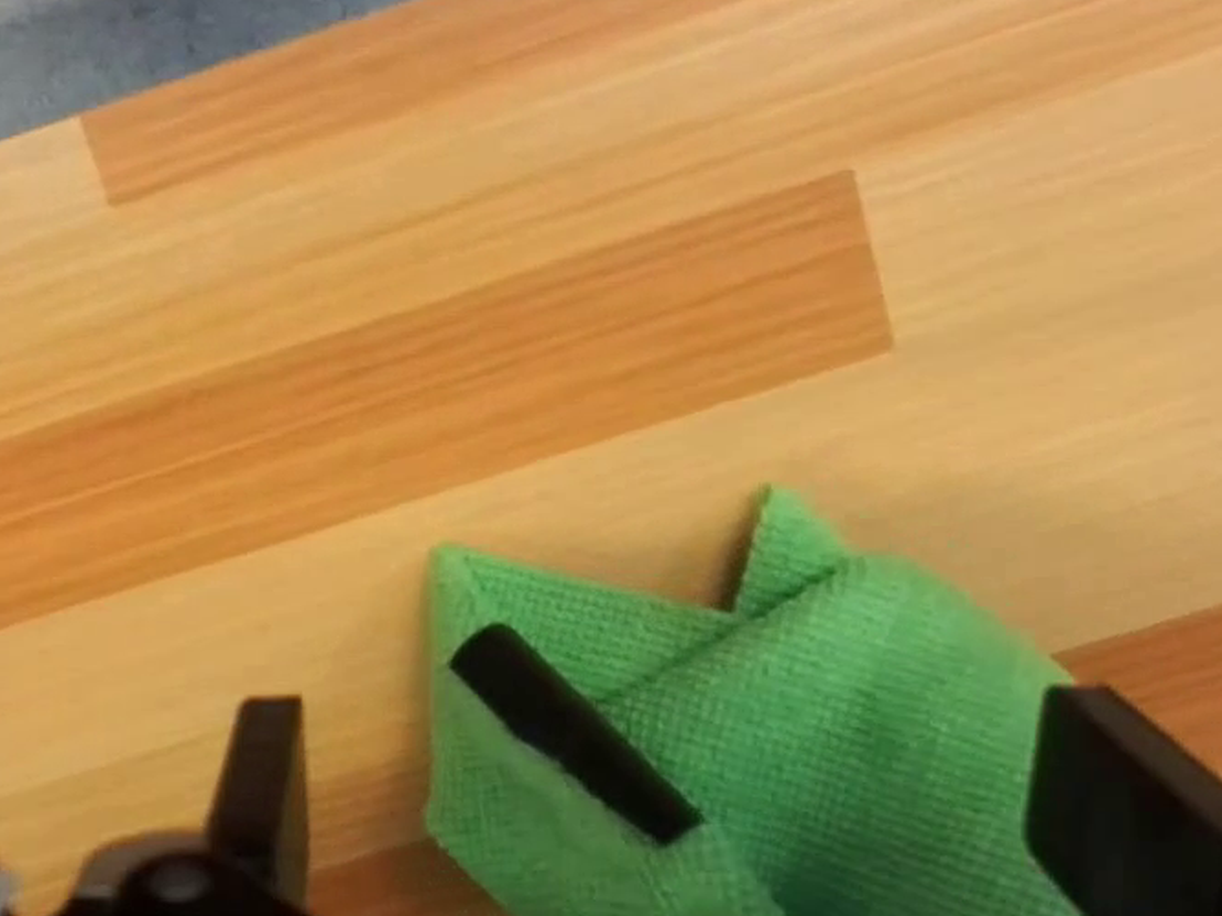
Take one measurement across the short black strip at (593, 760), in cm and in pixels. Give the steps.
Actual span ≈ 4.7 cm
Opposite edges: (469, 636), (673, 840)
Apparent span = √((673 − 469)² + (840 − 636)²) = 288 px
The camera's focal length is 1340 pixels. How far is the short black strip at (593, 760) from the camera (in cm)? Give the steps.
Depth = focal length × actual span ÷ apparent span = 1340 × 4.7 ÷ 288 = 21.9 cm
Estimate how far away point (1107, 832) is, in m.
0.14
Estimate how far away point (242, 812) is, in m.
0.13
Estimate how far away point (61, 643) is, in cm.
23.9
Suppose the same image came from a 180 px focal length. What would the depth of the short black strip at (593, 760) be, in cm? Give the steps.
Depth = focal length × actual span ÷ apparent span = 180 × 4.7 ÷ 288 = 2.9 cm
